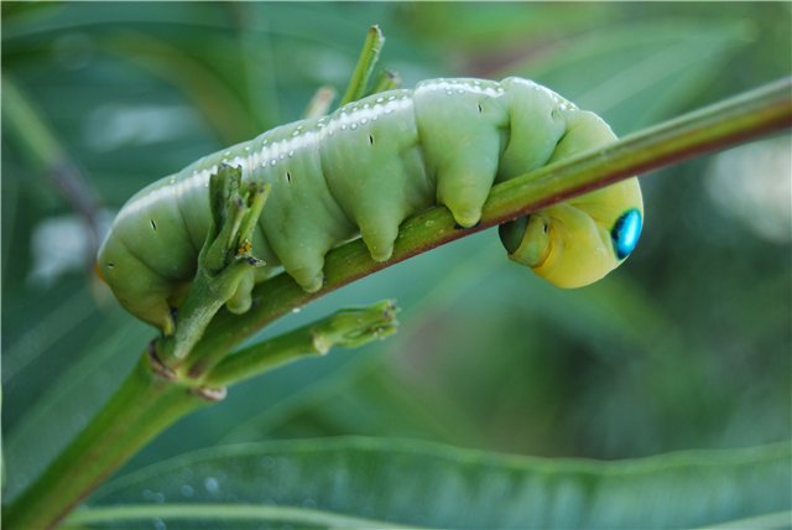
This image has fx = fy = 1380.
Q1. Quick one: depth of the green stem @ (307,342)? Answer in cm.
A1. About 16.7 cm from the camera.

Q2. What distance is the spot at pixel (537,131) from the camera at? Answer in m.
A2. I'd estimate 0.176 m.

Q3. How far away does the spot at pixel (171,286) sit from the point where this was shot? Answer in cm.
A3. Its depth is about 18.6 cm.

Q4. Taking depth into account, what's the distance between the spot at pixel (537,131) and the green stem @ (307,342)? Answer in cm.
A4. It's about 4.0 cm.

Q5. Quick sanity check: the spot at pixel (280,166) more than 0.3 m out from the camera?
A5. No.

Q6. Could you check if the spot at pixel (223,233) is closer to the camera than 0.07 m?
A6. No.

